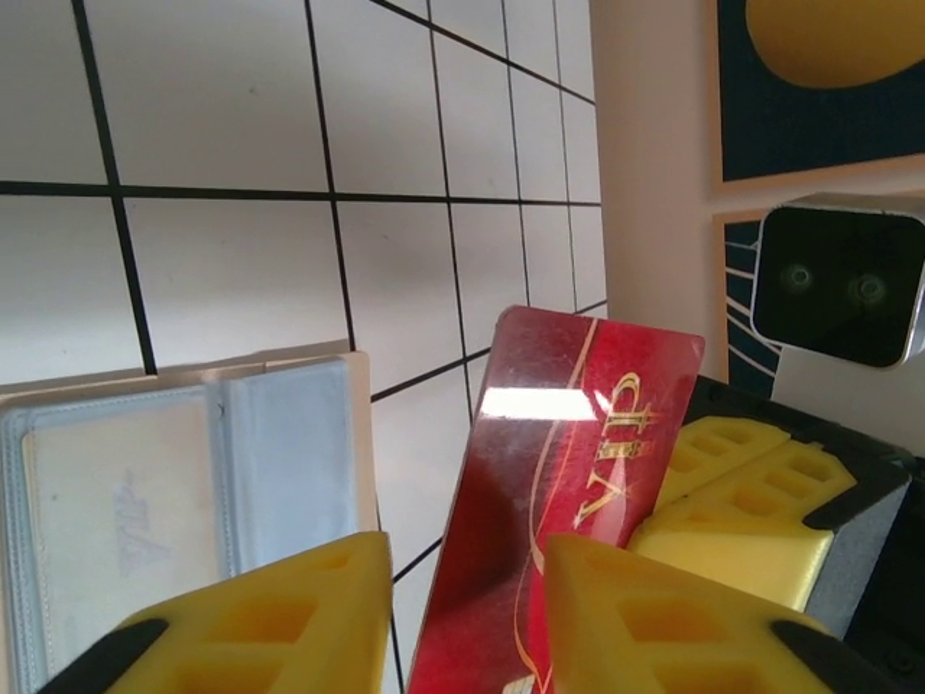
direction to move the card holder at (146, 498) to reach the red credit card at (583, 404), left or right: right
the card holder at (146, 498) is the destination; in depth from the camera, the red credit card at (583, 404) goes farther
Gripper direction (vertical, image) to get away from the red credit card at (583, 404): down.
